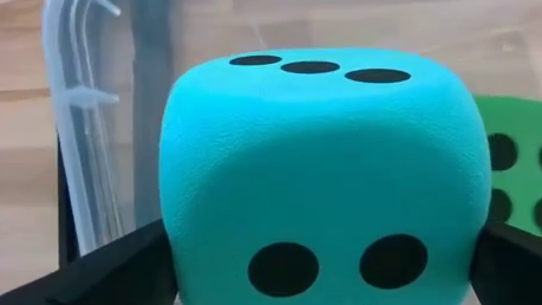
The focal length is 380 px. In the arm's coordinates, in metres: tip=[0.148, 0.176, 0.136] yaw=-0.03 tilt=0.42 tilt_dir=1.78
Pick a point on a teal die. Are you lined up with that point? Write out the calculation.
Teal die: pixel (327, 168)
Where the gripper would land: (325, 225)
Error right in the image ≈ 0.002 m
Error up in the image ≈ 0.015 m
Image right, in the arm's axes = (cos(yaw), sin(yaw)) = (cos(-0.03), sin(-0.03)) = (1.000, -0.030)
Image up, in the arm's axes = (-sin(yaw), cos(yaw)) = (0.030, 1.000)
Move = error right * image right + error up * image up = 0.002 * (1.000, -0.030) + 0.015 * (0.030, 1.000) = (0.002, 0.015) m
Target = tip + move = (0.148, 0.176) + (0.002, 0.015) = (0.150, 0.191) m
Length of the move = sqrt(0.002^2 + 0.015^2) = 0.015 m
Lined up (within 0.02 m)? 0.015 < 0.02, so yes
